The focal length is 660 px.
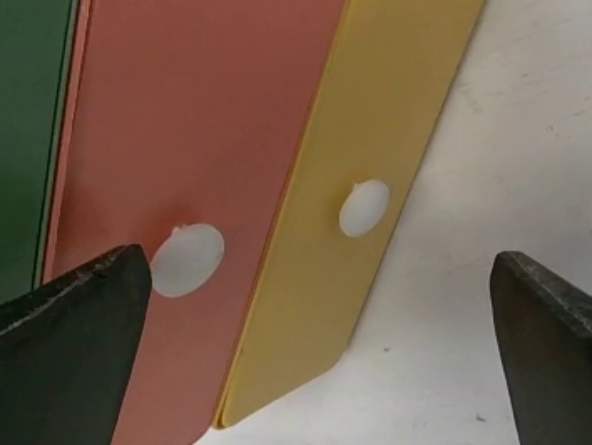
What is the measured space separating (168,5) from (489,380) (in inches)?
7.26

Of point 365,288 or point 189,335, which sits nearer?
point 189,335

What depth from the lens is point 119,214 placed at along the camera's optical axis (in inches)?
5.93

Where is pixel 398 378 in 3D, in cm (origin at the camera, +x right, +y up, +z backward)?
(4.4, -6.6, -27.7)

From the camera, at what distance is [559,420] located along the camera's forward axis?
101mm

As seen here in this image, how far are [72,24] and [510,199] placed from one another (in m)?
0.161

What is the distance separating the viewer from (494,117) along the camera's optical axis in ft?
0.738

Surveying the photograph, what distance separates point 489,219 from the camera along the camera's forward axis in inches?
9.20

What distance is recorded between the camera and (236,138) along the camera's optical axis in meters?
0.164

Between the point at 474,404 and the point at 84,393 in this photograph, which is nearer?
the point at 84,393

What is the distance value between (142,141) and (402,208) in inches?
5.46

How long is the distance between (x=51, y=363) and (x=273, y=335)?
0.131m

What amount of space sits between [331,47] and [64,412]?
10.8 cm

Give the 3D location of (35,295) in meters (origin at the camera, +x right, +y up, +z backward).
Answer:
(-0.044, -0.012, -0.115)

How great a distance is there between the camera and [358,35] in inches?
6.95

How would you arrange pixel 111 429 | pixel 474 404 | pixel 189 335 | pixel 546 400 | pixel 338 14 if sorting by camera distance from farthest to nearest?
1. pixel 474 404
2. pixel 189 335
3. pixel 338 14
4. pixel 111 429
5. pixel 546 400

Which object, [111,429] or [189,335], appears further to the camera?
[189,335]

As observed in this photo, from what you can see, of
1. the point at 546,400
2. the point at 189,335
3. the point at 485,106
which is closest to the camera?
the point at 546,400

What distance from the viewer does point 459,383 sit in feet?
0.840

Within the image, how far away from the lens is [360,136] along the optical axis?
204 mm

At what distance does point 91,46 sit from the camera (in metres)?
0.121

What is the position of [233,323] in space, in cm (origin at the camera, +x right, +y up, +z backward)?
(-1.9, -3.2, -21.0)
